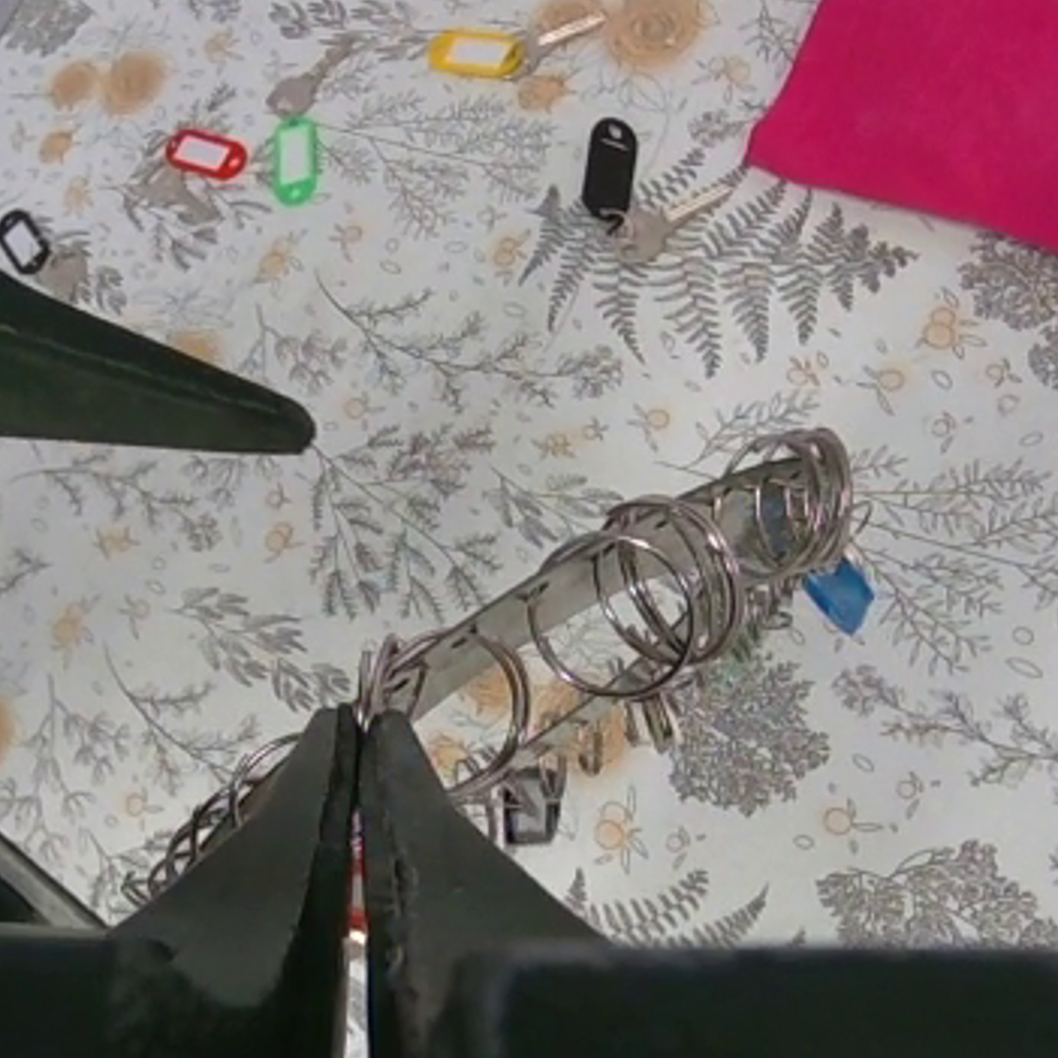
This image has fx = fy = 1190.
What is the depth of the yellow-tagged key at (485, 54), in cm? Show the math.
Physical size ≈ 4.6 cm
Opposite edges: (429, 54), (522, 54)
Apparent size = 522 − 429 = 93 px
Depth = focal length × physical size ÷ apparent size = 1190 × 4.6 ÷ 93 = 58.9 cm
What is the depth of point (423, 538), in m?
0.50
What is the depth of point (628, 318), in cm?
49.4
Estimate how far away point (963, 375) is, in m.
0.44
